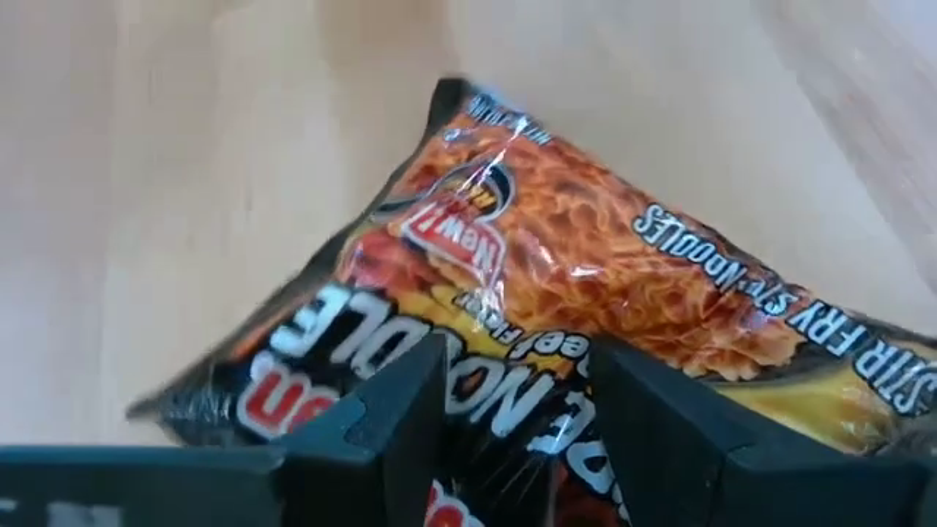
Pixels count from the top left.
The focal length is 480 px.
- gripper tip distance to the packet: 1 inch
